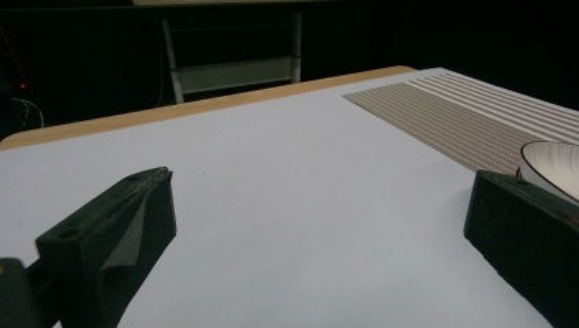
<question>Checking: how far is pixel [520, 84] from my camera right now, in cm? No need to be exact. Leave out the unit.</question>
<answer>85</answer>
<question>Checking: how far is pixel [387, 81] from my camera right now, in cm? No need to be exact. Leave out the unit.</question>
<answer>58</answer>
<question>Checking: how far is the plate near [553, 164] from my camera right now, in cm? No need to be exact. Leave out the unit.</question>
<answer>29</answer>
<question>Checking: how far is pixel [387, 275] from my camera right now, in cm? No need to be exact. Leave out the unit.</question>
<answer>22</answer>
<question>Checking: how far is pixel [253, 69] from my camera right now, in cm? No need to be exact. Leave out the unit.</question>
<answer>176</answer>
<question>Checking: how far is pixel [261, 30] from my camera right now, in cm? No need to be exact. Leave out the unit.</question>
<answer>169</answer>
